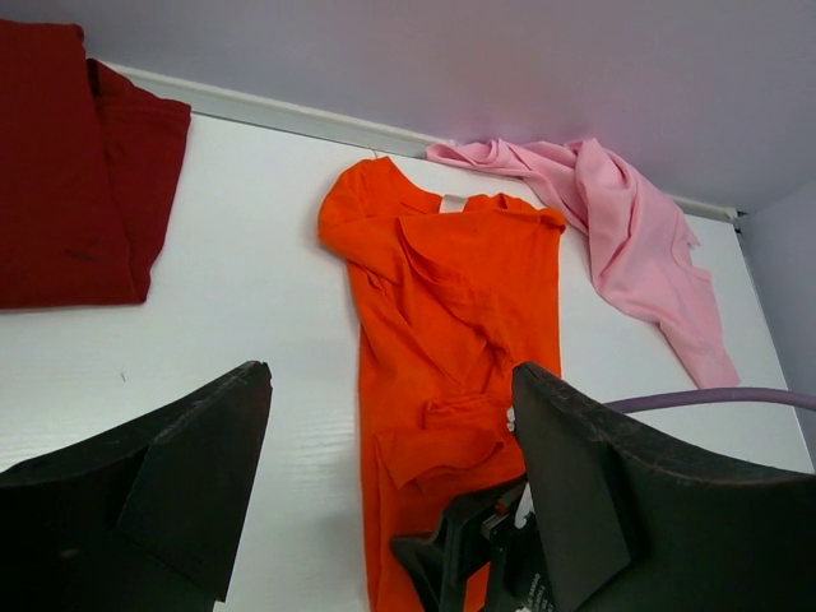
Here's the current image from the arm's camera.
- claw tip to the orange t-shirt at pixel (454, 290) distance (cm): 33.8
